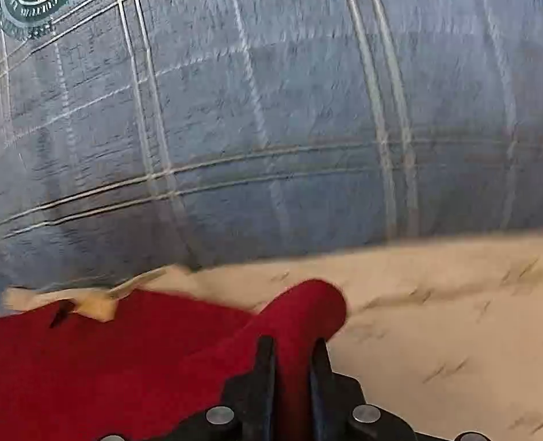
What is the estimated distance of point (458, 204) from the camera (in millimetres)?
211

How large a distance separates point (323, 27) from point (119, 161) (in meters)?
0.173

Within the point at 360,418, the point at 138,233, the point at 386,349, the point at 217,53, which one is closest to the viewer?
the point at 360,418

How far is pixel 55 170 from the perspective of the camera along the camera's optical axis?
263mm

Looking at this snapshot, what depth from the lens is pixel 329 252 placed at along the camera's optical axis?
0.249 metres

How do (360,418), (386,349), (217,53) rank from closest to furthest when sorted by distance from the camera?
(360,418), (386,349), (217,53)

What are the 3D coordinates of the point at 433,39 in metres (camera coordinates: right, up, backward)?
(0.096, 0.112, -0.178)

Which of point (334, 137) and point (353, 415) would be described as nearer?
point (353, 415)

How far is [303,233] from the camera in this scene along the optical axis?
24.4cm

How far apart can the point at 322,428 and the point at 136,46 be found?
0.844 feet

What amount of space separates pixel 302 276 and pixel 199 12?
0.201 m

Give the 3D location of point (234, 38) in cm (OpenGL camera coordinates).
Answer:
(-2.5, 11.9, -20.8)

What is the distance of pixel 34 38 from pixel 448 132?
33.9 centimetres

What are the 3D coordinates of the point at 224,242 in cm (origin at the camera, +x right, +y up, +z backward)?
(-3.4, -1.6, -25.8)

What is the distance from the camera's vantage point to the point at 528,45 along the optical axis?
0.158 meters

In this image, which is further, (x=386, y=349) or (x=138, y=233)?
(x=138, y=233)

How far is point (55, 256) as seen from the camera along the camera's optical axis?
29.0cm

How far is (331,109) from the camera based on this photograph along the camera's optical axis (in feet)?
0.684

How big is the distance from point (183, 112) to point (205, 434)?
207 mm

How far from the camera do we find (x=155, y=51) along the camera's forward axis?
0.221m

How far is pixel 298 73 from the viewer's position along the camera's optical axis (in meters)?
0.206

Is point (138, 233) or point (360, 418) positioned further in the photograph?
point (138, 233)
